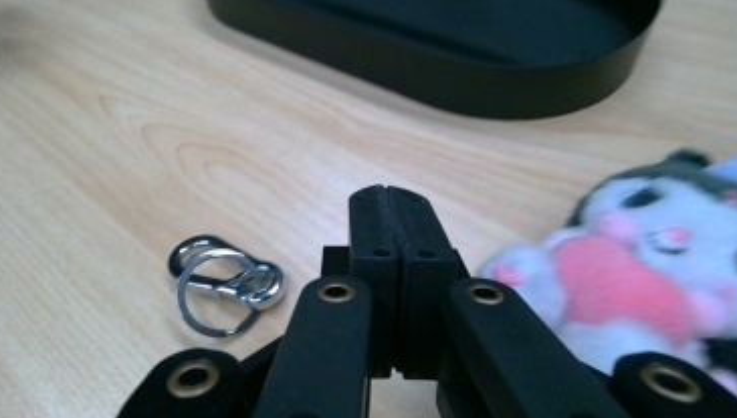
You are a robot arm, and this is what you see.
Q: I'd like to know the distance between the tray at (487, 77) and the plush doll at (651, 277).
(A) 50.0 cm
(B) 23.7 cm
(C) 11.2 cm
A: C
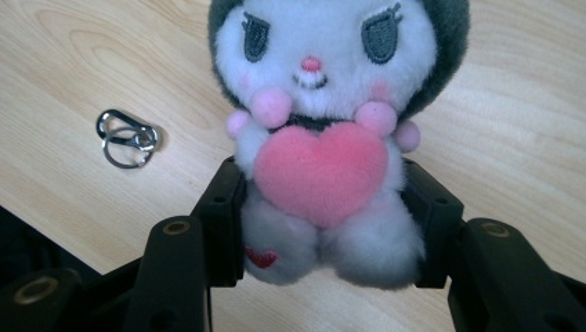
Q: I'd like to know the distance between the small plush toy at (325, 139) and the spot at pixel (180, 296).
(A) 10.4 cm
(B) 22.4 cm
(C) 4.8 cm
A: C
